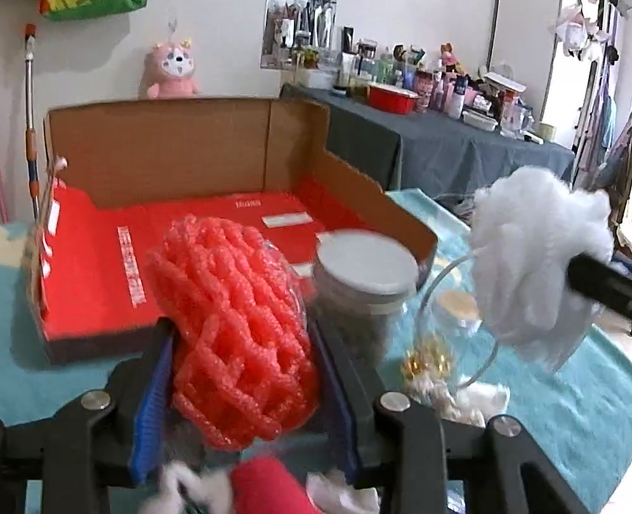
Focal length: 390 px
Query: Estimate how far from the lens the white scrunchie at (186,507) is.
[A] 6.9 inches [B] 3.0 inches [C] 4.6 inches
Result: [A] 6.9 inches
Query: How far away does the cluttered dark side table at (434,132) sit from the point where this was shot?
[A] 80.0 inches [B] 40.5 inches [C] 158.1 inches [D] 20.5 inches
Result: [B] 40.5 inches
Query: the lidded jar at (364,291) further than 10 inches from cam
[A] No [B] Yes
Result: [A] No
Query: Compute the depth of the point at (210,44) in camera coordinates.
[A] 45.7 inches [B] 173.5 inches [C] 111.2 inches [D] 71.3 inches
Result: [A] 45.7 inches
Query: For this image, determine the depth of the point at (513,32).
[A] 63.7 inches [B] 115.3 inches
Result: [A] 63.7 inches
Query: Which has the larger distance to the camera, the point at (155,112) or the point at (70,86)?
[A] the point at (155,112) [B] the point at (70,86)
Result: [B] the point at (70,86)
